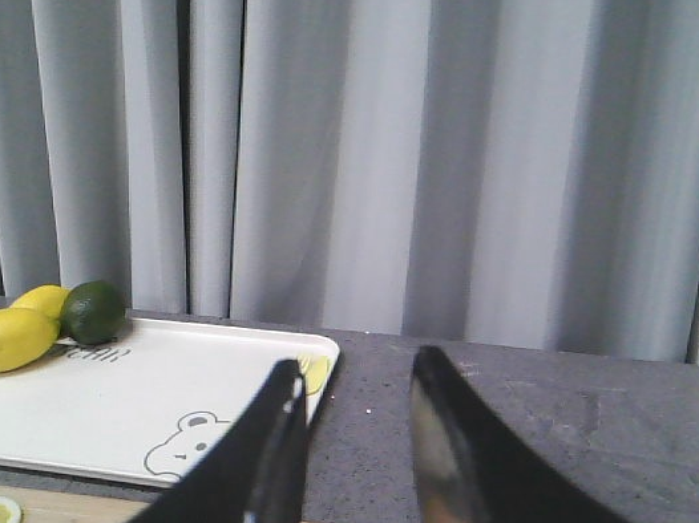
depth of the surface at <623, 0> It's roughly 656 millimeters from the lens.
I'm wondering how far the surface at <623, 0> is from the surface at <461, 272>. About 346 millimeters apart.
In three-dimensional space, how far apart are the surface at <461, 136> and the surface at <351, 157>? approx 134 millimeters
